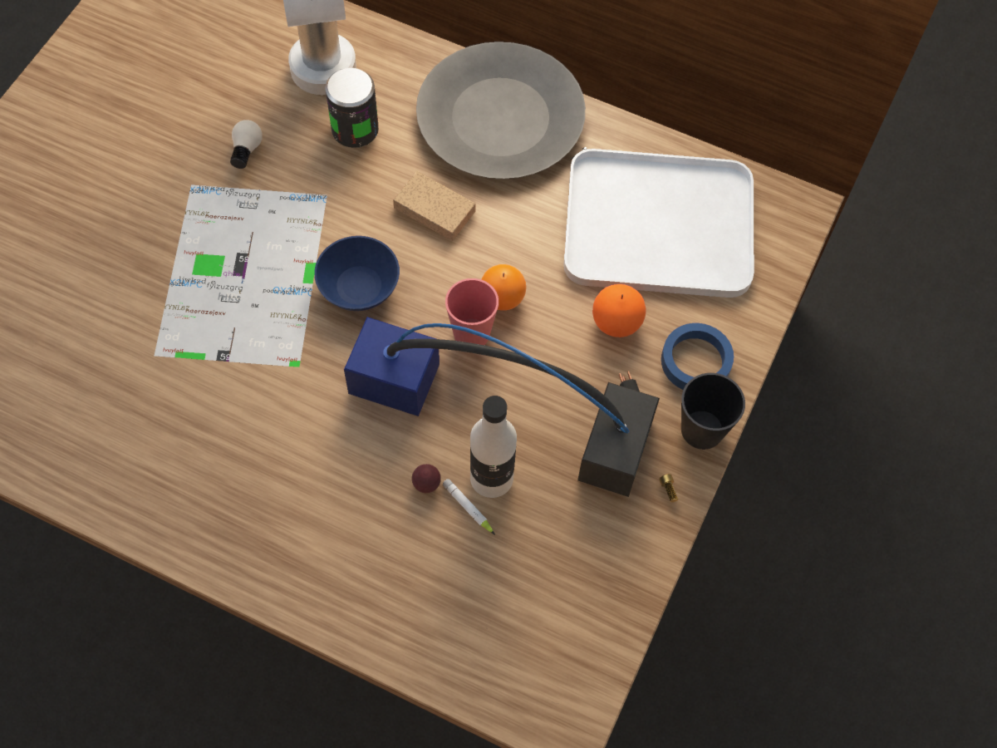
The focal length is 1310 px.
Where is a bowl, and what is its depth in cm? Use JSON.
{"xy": [356, 273], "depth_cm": 194.9}
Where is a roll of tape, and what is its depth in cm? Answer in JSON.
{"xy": [697, 333], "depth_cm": 190.3}
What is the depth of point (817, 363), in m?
2.783
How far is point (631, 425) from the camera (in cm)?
176.9
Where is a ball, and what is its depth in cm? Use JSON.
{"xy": [426, 478], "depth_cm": 176.8}
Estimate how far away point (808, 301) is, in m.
2.851
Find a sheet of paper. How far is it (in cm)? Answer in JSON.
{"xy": [243, 277], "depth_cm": 194.6}
